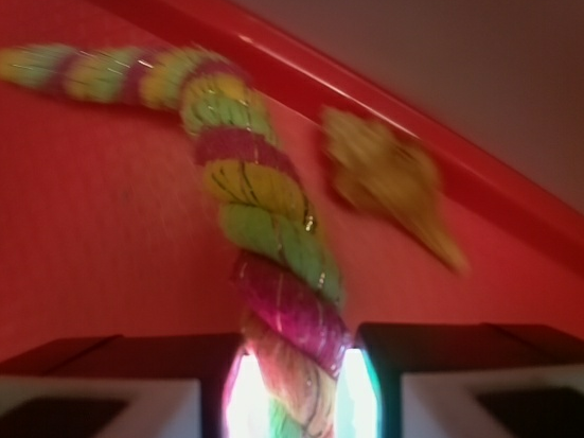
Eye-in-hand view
The surface at 531,35 — depth? Use centimeters.
Answer: 15.8 cm.
What's the depth to the surface at 428,164? Use centimeters.
Answer: 15.1 cm.
How far is the surface at 447,30 from where the picture was taken? Use centimeters.
Answer: 15.4 cm.
Looking at this photo, what's the depth of the surface at 546,199? Use centimeters.
Answer: 16.0 cm.
camera to the surface at 312,176 distance pls
Use centimeters.
Answer: 15.2 cm.
Distance of the surface at 458,305 from the lens? Use centimeters.
Answer: 16.3 cm.
